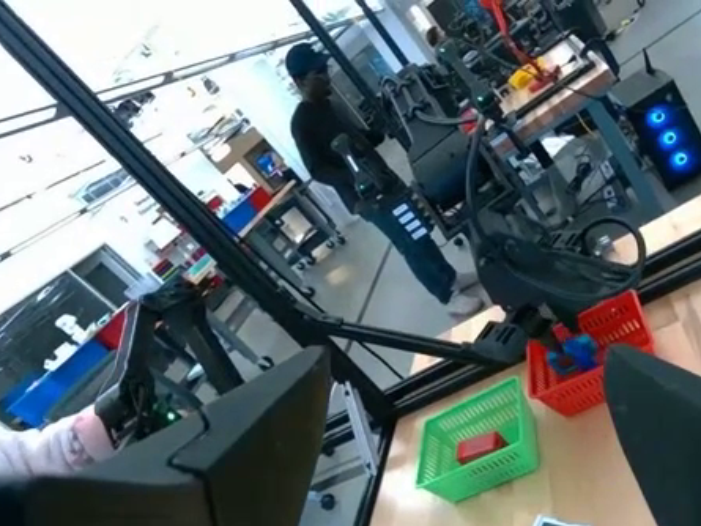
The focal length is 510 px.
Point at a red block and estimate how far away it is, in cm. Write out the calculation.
Pixel: (484, 443)
Edge pixels: (457, 455), (501, 437)
Apparent size = sqrt((501 - 457)^2 + (455 - 437)^2) = 48 px
Real size ≈ 5.9 cm
Distance from the camera = focal length * real size / apparent size = 510 * 5.9 / 48 = 62.7 cm
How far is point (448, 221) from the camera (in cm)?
48.5
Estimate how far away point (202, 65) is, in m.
4.478
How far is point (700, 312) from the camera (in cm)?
60.4
